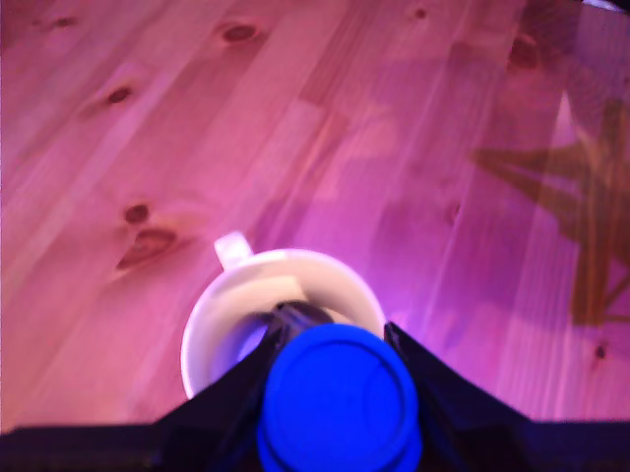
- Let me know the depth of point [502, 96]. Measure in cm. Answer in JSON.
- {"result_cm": 34.3}
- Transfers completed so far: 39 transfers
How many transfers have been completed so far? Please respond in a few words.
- 39 transfers
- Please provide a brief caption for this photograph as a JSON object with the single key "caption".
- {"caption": "A round blue object above a mug on a wooden surface, seen from a gripper-mounted camera"}
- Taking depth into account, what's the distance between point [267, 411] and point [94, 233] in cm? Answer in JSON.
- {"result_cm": 24.3}
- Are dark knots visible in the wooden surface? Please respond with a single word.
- Yes
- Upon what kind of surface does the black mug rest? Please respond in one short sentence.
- The mug is white rather than black, and it rests on a wooden surface.
